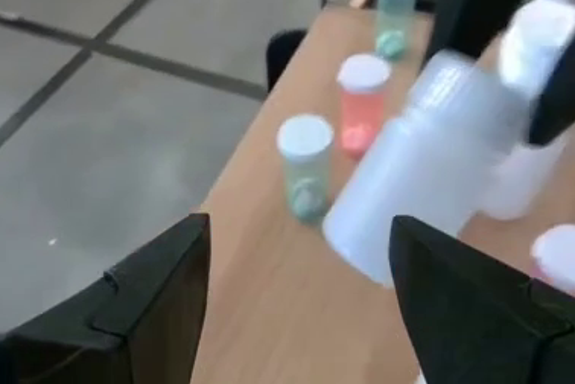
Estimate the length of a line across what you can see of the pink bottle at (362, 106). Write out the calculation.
Physical size ≈ 2.5 cm
Endpoints: (341, 106), (384, 106)
Size in pixels = 384 - 341 = 43 px
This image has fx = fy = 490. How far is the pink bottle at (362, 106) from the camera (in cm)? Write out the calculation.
Distance from the camera = focal length * physical size / size in pixels = 490 * 2.5 / 43 = 28.5 cm
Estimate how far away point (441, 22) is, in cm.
14.5
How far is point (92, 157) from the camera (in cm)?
165.5
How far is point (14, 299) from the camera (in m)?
1.35
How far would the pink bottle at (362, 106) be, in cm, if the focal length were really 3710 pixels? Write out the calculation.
Distance from the camera = focal length * physical size / size in pixels = 3710 * 2.5 / 43 = 215.7 cm
